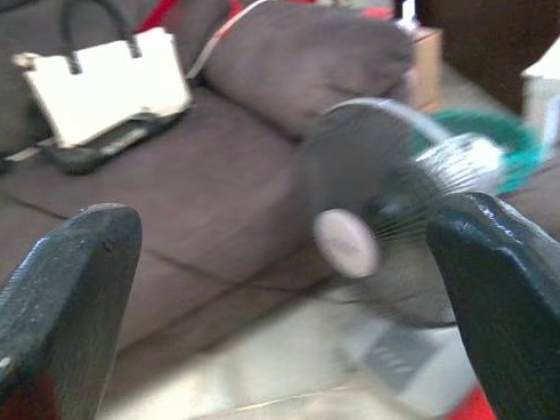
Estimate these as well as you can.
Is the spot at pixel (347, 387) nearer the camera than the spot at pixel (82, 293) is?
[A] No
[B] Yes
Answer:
A
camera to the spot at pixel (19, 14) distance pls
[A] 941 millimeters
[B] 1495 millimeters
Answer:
A
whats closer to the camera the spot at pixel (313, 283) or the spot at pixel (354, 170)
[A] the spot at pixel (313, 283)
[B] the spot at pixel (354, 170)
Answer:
B
